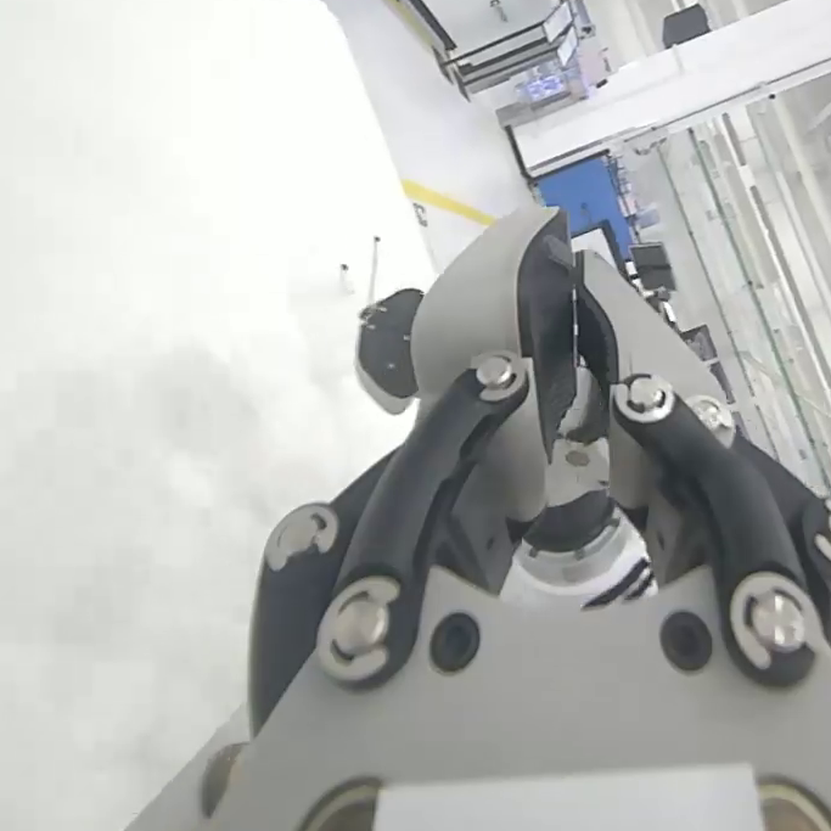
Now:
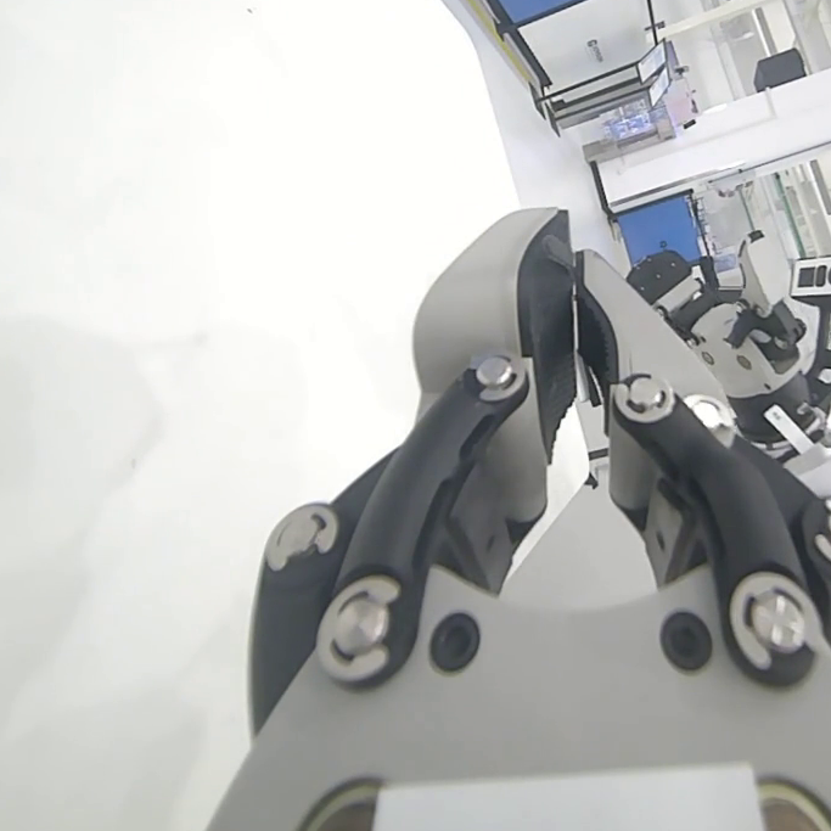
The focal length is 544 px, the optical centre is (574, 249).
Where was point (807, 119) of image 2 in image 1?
[713, 75]
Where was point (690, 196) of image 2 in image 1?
[608, 156]
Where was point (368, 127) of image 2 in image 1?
[190, 125]
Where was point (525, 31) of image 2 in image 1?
out of view
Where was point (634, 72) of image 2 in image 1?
[541, 32]
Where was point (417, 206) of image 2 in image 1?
[262, 202]
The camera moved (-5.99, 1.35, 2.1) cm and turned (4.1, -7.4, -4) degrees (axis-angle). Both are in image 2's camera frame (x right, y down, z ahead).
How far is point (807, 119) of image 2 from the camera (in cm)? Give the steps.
Match in image 1: (713, 75)
Lens distortion: small
With the camera's turn undone = (713, 75) rotated by (-4.1, 7.4, 4) degrees = (798, 123)
Disparity in x = 798 - 807 = -9 px, too small to triangulate
Estimated depth ≈ 377.7 cm
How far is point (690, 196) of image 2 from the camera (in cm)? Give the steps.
Match in image 1: (608, 156)
Lens distortion: small
With the camera's turn undone = (608, 156) rotated by (-4.1, 7.4, 4) degrees = (684, 199)
Disparity in x = 684 - 690 = -6 px, too small to triangulate
Estimated depth ≈ 433.8 cm
